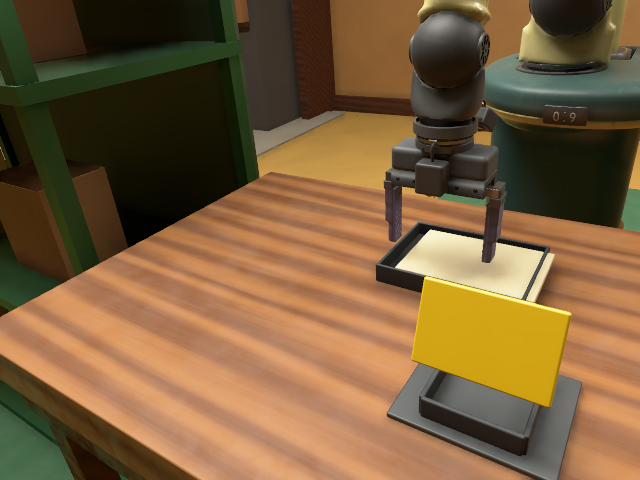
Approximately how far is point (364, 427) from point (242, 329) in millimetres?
196

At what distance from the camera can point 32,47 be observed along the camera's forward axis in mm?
857

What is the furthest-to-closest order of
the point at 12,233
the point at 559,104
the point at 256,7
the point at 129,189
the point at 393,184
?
the point at 256,7, the point at 129,189, the point at 12,233, the point at 559,104, the point at 393,184

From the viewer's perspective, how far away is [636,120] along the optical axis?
702 mm

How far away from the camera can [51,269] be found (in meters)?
1.067

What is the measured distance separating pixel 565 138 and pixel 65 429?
935mm

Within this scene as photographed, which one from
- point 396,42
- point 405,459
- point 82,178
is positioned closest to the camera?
point 405,459

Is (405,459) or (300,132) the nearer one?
(405,459)

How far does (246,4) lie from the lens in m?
3.543

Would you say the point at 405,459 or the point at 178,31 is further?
the point at 178,31

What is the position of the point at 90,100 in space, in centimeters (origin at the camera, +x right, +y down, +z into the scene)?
(-60.1, -36.6, 129.0)

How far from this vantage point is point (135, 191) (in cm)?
135.9

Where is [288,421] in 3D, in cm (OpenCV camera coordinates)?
(-2.8, 16.3, 44.3)

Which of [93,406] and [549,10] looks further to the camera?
[549,10]

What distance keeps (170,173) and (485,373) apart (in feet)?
3.380

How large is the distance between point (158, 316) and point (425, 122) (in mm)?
387

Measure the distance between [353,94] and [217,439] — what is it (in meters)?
4.202

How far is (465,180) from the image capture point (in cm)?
53.5

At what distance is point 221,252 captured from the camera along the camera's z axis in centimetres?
73.4

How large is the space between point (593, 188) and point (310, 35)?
345.7cm

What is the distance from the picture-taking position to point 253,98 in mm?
3893

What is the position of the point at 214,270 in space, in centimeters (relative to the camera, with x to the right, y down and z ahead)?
(-14.8, 4.3, 68.9)

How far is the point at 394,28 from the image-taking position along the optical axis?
389.8 centimetres
